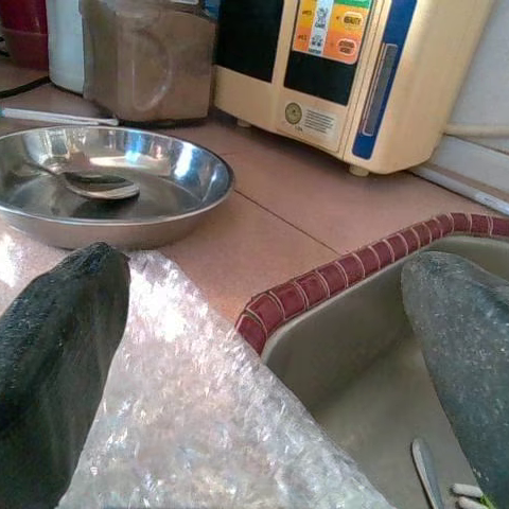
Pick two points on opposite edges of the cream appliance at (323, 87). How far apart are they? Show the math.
Actual span ~ 23.3 cm
Opposite edges: (216, 87), (459, 87)
Span in the image = 459 - 216 = 243 px
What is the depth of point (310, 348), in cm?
25.6
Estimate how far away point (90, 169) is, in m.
0.307
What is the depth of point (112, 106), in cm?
42.1
